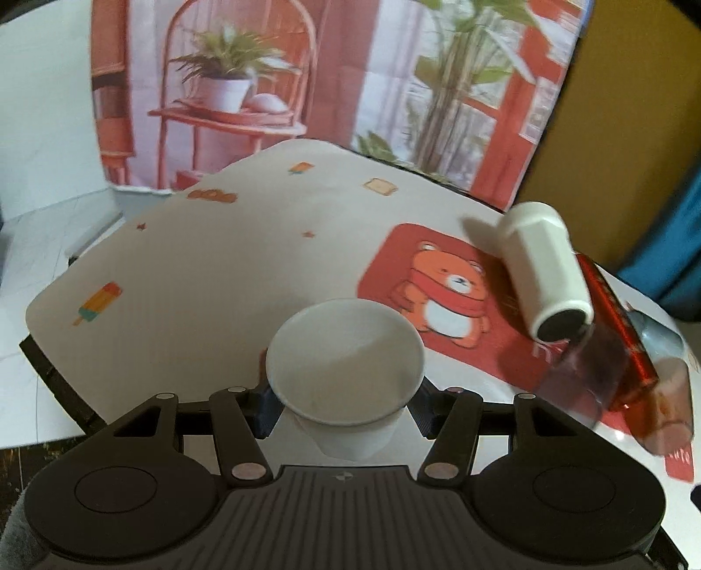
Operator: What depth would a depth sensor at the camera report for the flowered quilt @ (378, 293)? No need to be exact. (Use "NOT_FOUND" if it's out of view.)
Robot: NOT_FOUND
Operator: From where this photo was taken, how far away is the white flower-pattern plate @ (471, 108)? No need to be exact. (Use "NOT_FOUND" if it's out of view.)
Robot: NOT_FOUND
Operator: Locate the table and estimate the distance from the camera (millimetres). (Use "NOT_FOUND" if it's out of view.)
Robot: (197, 263), 271 mm
